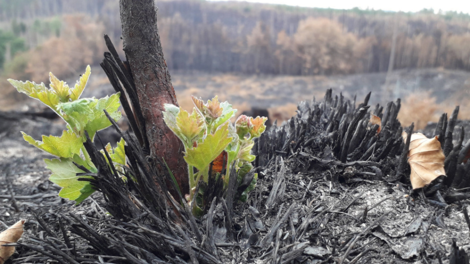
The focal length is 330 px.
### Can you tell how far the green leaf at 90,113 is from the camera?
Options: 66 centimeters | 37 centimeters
37 centimeters

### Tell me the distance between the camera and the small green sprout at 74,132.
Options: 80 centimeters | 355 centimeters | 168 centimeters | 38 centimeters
38 centimeters

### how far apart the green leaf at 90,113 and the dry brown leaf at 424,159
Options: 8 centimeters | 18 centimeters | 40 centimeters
40 centimeters

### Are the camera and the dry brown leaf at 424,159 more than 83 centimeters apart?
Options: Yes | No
No

